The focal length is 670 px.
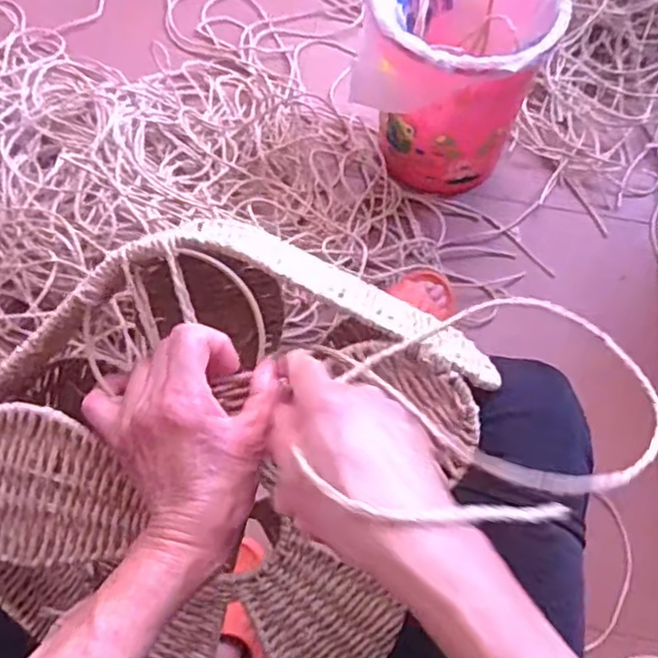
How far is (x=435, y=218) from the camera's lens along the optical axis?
3.220ft

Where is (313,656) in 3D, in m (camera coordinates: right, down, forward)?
(-0.010, 0.222, 0.447)

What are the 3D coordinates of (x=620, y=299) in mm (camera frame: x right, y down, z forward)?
(408, -40, 926)

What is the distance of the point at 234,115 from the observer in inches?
41.68

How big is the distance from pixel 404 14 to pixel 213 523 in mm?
769

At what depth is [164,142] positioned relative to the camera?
3.247ft

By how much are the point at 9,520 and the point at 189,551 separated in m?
0.154

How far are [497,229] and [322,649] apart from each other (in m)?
0.694

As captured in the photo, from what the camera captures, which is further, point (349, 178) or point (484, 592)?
point (349, 178)

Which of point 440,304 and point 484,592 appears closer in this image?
point 484,592

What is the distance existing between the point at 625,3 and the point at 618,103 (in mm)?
156

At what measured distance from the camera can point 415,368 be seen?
406 millimetres

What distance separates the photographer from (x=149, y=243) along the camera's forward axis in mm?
392

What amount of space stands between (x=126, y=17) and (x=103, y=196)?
450mm

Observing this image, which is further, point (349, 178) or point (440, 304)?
point (349, 178)

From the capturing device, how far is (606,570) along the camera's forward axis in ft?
2.519

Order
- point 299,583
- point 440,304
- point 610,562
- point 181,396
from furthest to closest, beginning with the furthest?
1. point 440,304
2. point 610,562
3. point 299,583
4. point 181,396

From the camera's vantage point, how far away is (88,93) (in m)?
0.992

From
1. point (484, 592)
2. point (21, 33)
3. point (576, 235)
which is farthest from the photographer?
point (21, 33)

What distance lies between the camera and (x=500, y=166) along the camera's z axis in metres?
1.064

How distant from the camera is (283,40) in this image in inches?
45.49

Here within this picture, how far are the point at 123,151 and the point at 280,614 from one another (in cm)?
67.5

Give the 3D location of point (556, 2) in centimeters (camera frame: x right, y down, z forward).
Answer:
(28.3, -40.6, 83.6)
